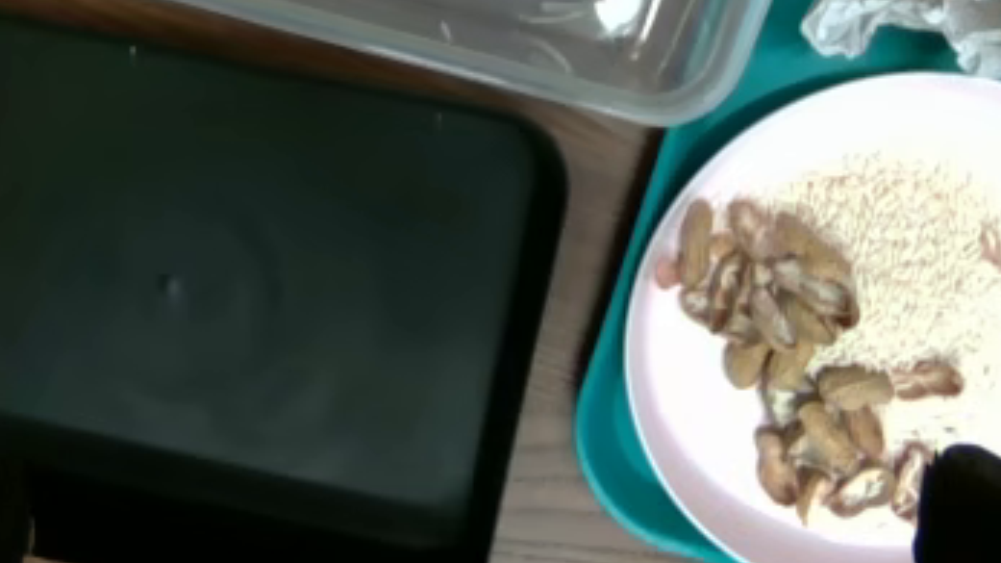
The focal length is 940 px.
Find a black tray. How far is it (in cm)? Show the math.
Position in the image: (148, 264)
Endpoints: (66, 562), (171, 53)
Apparent span = sqrt((171 - 66)^2 + (562 - 53)^2) = 520 px
True span: about 18.5 cm
Depth = focal length * true span / apparent span = 940 * 18.5 / 520 = 33.4 cm
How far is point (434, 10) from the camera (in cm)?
32.1
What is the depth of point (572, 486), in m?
0.351
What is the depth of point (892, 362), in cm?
31.7
